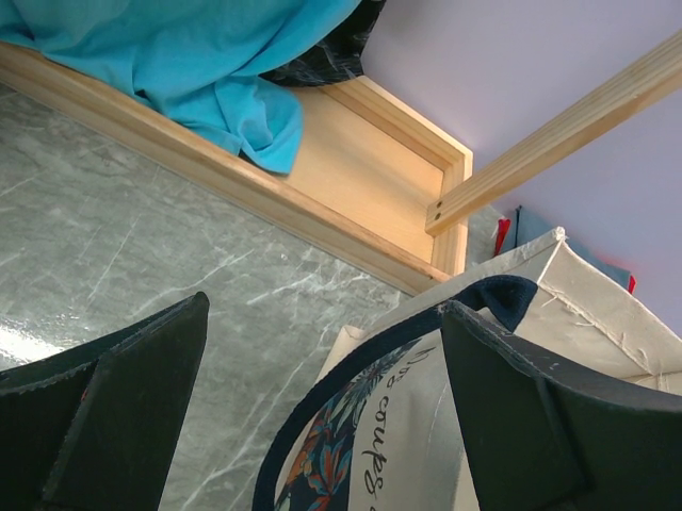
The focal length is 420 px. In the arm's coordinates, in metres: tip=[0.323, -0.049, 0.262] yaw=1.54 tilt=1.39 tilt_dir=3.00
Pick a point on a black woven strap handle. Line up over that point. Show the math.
Black woven strap handle: at (507, 295)
Spot straight below the gripper: (171, 398)
Error right in the image ≈ 0.098 m
Error up in the image ≈ 0.025 m
Image right, in the arm's axes = (cos(yaw), sin(yaw)) = (cos(1.54), sin(1.54)) = (0.031, 1.000)
Image up, in the arm's axes = (-sin(yaw), cos(yaw)) = (-1.000, 0.031)
Move = error right × image right + error up × image up = 0.098 × (0.031, 1.000) + 0.025 × (-1.000, 0.031) = (-0.022, 0.099) m
Target = tip + move = (0.323, -0.049) + (-0.022, 0.099) = (0.301, 0.050) m
Distance to move = √((-0.022)² + 0.099²) = 0.101 m
Lined up already (within 0.02 m)? 0.101 ≥ 0.02, so no
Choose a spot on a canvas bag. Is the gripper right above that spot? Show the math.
Canvas bag: at (581, 314)
Spot straight below the gripper: (171, 398)
Error right in the image ≈ 0.198 m
Error up in the image ≈ 0.040 m
Image right, in the arm's axes = (cos(yaw), sin(yaw)) = (cos(1.54), sin(1.54)) = (0.031, 1.000)
Image up, in the arm's axes = (-sin(yaw), cos(yaw)) = (-1.000, 0.031)
Move = error right × image right + error up × image up = 0.198 × (0.031, 1.000) + 0.040 × (-1.000, 0.031) = (-0.034, 0.199) m
Target = tip + move = (0.323, -0.049) + (-0.034, 0.199) = (0.289, 0.150) m
Distance to move = √((-0.034)² + 0.199²) = 0.202 m
Lined up (within 0.02 m)? 0.202 ≥ 0.02, so no
